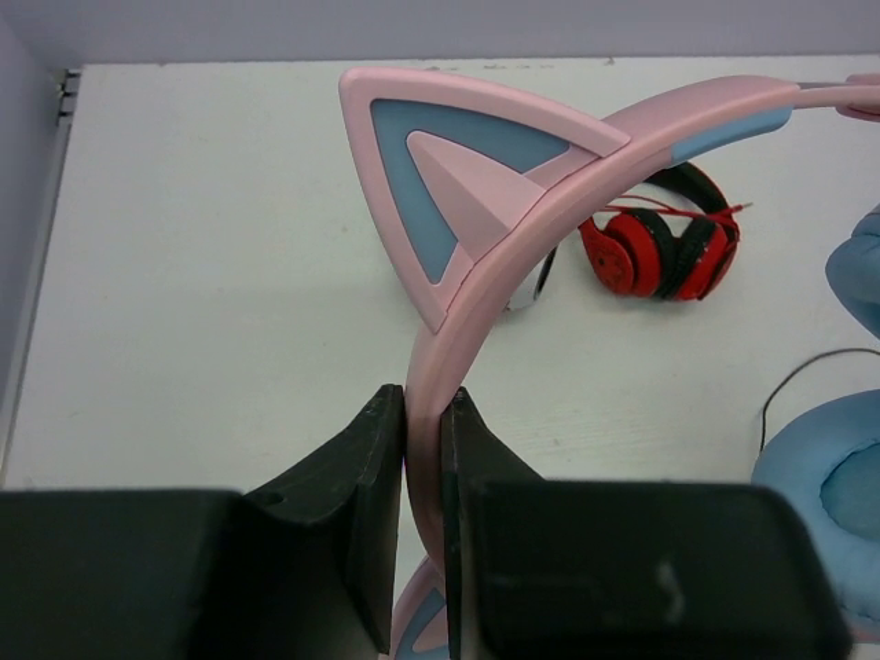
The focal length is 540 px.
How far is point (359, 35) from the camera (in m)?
0.629
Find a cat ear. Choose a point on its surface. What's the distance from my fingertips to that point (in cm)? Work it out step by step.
Where the fingertips would meet: pixel (422, 396), depth ≈ 14.9 cm
Cat ear: pixel (457, 154), depth ≈ 10.4 cm
Ahead = object depth - fingertip depth = 10.4 - 14.9 = -4.5 cm
Right of the fingertips ≈ 0.8 cm
Down from the fingertips ≈ -5.2 cm
Distance = sqrt(ahead^2 + right^2 + down^2) = sqrt((-4.5)^2 + 0.8^2 + (-5.2)^2) = 6.9 cm
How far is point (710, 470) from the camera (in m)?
0.513
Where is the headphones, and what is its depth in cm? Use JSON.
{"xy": [481, 172], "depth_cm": 10.6}
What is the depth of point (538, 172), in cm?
10.6
